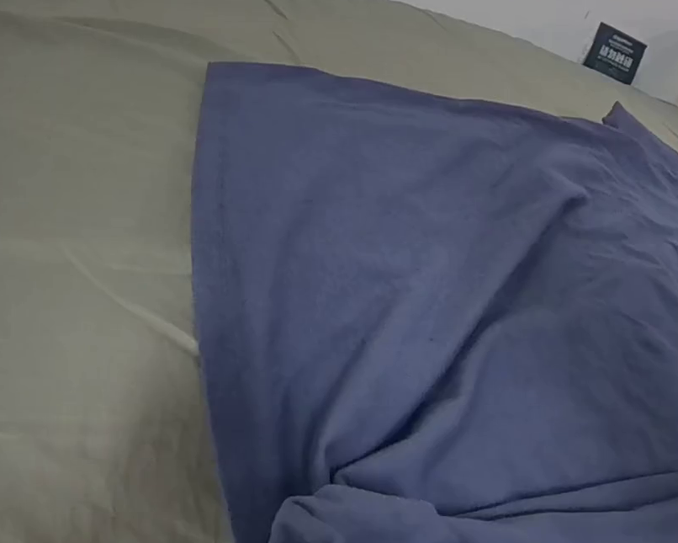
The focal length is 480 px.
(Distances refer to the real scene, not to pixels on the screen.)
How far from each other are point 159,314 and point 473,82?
0.507 meters

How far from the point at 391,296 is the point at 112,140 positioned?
8.59 inches

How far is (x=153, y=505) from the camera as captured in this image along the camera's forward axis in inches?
5.85

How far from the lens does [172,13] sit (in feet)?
1.796

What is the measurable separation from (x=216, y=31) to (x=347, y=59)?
15.4 centimetres

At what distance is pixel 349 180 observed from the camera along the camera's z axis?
1.015 ft

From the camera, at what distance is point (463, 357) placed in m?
0.228

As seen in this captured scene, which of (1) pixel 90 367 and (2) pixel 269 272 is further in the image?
(2) pixel 269 272

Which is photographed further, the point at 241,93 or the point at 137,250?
the point at 241,93

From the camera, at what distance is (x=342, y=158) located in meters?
0.324

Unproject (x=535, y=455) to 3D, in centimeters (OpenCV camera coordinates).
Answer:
(8.8, 7.9, 18.9)

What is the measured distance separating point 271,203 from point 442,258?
0.341 ft

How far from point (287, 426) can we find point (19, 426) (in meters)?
0.110

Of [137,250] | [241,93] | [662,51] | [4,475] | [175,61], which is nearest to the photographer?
[4,475]

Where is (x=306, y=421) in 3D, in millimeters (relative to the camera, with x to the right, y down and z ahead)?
(-13, 60, 186)

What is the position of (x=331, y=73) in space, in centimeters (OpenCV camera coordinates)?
(-0.7, -20.0, 46.0)

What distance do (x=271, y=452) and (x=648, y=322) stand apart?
0.272 meters

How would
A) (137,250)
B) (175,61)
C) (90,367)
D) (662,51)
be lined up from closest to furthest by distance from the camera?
1. (90,367)
2. (137,250)
3. (175,61)
4. (662,51)

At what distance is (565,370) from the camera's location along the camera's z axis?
0.776 ft

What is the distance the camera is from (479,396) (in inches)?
8.21

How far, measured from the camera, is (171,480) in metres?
0.157

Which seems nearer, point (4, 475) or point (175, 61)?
point (4, 475)

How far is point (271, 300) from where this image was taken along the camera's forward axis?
0.228 metres
